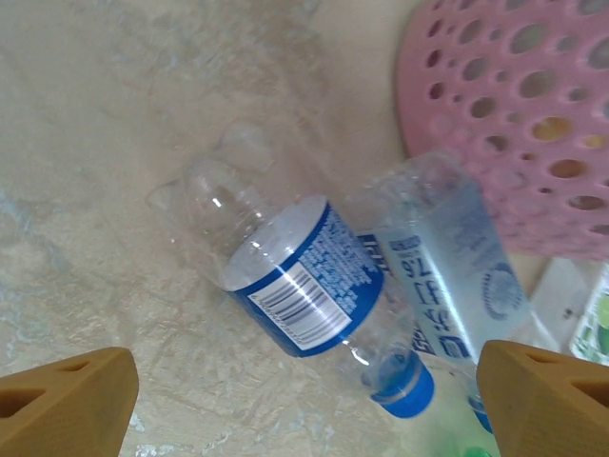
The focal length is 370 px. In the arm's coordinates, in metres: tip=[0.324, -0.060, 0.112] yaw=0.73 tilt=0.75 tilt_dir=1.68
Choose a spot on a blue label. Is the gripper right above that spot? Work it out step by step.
Blue label: at (309, 304)
Spot straight below the gripper: (209, 320)
Error right in the picture ~ 0.021 m
Error up in the picture ~ 0.010 m
Picture right, in the arm's axes = (cos(yaw), sin(yaw)) = (cos(0.73), sin(0.73)) = (0.745, 0.667)
Picture up, in the arm's axes = (-sin(yaw), cos(yaw)) = (-0.667, 0.745)
Move = error right * picture right + error up * picture up = 0.021 * (0.745, 0.667) + 0.010 * (-0.667, 0.745) = (0.009, 0.021) m
Goal = tip + move = (0.324, -0.060) + (0.009, 0.021) = (0.333, -0.039) m
Length of the move = sqrt(0.009**2 + 0.021**2) = 0.023 m
Lined up (within 0.02 m)? 0.023 >= 0.02, so no
